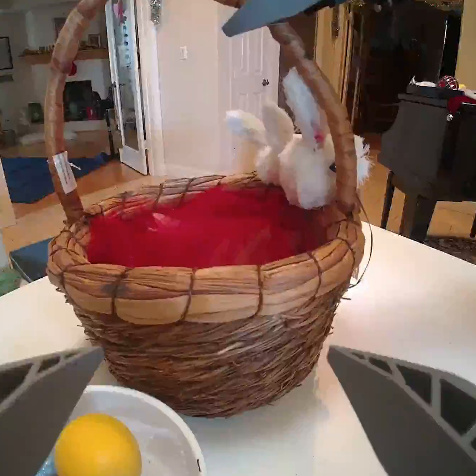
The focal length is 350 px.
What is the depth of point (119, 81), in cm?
357.3
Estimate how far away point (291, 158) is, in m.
0.272
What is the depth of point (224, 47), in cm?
289.1
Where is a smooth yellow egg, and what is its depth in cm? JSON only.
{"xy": [98, 456], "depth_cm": 15.0}
